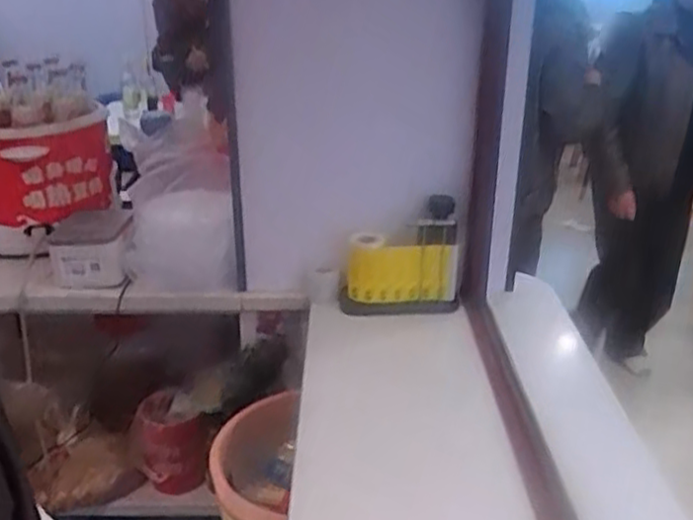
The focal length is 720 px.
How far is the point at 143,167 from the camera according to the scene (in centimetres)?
98.4

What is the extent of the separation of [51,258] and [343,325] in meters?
0.405

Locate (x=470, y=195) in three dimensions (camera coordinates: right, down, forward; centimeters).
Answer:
(16.7, -8.7, 97.4)

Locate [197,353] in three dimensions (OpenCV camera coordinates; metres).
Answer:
(-0.247, 0.155, 1.197)

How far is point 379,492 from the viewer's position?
735 millimetres

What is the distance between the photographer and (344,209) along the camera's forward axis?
1.044 m

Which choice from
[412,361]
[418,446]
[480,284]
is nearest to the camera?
[418,446]

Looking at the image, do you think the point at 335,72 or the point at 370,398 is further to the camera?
the point at 335,72

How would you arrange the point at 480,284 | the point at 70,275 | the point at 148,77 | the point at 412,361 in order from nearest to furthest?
the point at 412,361 < the point at 70,275 < the point at 480,284 < the point at 148,77

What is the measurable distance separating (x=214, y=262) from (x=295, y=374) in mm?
210

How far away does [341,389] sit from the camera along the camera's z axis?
2.783 ft

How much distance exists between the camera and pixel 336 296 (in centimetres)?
99.7

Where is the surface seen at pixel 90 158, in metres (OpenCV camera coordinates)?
(-0.370, -0.146, 1.042)

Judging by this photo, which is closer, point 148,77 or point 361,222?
point 361,222

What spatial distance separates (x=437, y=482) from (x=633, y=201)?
4.293 ft

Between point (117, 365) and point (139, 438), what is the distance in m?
0.136

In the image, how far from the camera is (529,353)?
111.1cm

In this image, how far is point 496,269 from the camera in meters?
1.060

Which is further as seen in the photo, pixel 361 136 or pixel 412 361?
pixel 361 136

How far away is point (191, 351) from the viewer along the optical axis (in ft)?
3.932

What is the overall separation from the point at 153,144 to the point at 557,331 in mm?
630

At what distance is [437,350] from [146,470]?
0.595 meters

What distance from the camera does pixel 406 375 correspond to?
0.864 metres
